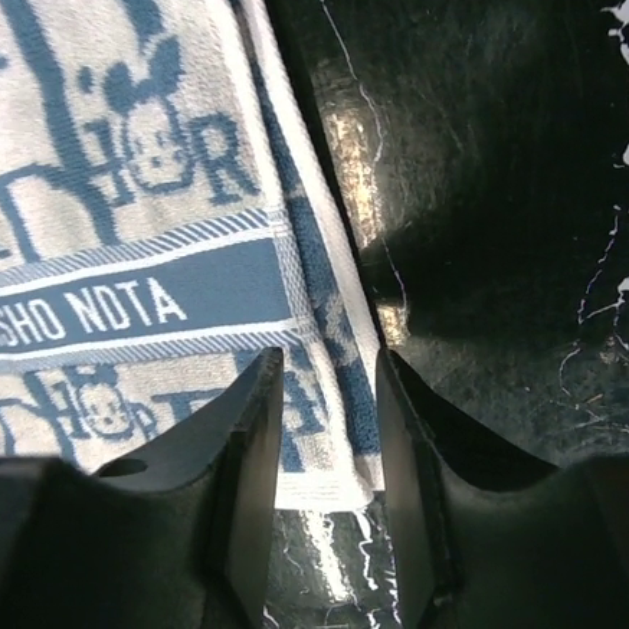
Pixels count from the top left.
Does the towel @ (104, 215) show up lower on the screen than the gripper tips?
no

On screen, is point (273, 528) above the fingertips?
no

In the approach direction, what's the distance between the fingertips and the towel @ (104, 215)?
~0.050 metres

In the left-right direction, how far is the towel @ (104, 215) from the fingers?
0.070 metres left

